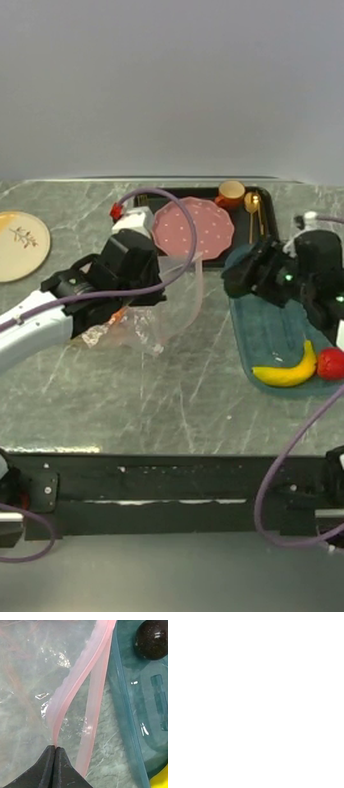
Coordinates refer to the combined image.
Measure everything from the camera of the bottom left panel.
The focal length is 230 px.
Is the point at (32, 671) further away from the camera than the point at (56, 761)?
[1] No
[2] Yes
2
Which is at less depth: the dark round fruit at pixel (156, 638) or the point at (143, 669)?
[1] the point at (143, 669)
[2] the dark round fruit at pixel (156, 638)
2
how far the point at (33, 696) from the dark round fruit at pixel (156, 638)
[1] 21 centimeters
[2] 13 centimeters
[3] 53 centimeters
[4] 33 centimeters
1
